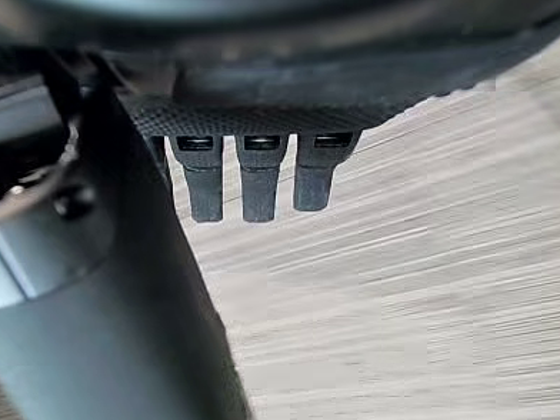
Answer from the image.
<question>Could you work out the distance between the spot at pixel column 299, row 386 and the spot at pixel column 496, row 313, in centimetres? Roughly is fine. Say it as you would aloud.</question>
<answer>Thirty centimetres.</answer>
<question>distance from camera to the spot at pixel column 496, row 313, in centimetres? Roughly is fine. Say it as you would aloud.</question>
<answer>Fifty-eight centimetres.</answer>
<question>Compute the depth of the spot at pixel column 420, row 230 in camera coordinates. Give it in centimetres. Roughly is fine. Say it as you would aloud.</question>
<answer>Sixty-six centimetres.</answer>
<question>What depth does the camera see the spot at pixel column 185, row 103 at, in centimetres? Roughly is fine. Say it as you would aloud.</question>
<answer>Seven centimetres.</answer>
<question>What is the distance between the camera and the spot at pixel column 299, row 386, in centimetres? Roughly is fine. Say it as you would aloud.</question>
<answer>Sixty-seven centimetres.</answer>
